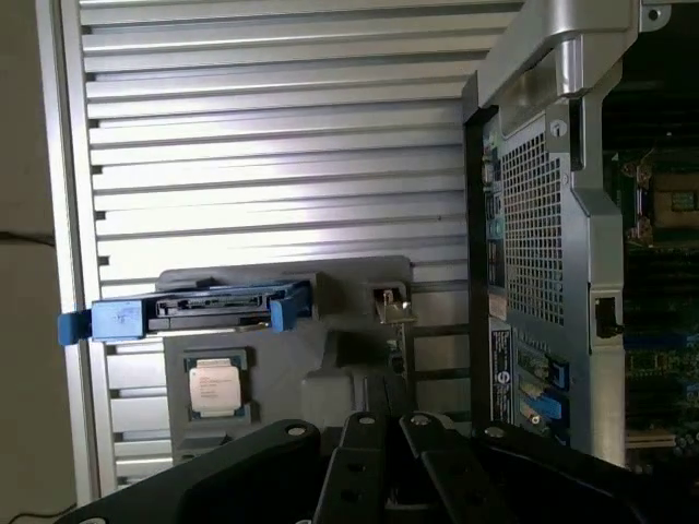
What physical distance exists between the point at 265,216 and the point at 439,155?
0.522 ft

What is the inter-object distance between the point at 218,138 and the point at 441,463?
34.6 centimetres

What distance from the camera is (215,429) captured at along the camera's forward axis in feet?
1.198

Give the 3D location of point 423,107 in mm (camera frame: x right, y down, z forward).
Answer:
(64, -137, 368)

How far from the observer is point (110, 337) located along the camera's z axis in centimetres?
21.3

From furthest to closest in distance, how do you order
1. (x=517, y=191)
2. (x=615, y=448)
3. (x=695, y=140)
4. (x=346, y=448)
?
(x=695, y=140)
(x=517, y=191)
(x=615, y=448)
(x=346, y=448)

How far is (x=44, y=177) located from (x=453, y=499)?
143.5 cm

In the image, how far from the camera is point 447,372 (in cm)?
37.7

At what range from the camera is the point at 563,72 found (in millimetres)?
212

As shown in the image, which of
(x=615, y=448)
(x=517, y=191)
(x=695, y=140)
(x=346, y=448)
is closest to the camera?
(x=346, y=448)

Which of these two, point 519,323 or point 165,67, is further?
point 165,67

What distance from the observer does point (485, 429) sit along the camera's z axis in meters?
0.107

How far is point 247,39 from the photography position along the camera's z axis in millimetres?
365

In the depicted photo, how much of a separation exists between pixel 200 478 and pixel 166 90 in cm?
36.6

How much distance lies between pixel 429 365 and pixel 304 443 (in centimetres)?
29.6

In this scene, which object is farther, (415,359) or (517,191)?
(415,359)

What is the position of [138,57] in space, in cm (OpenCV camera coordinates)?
(-18.1, -18.0, 36.6)

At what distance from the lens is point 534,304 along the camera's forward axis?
10.54 inches

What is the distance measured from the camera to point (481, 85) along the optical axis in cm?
30.5

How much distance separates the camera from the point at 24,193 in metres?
1.186

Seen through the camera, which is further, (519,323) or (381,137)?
(381,137)

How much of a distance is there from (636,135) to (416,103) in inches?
7.25

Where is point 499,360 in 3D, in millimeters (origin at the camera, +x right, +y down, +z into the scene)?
(125, 78, 356)
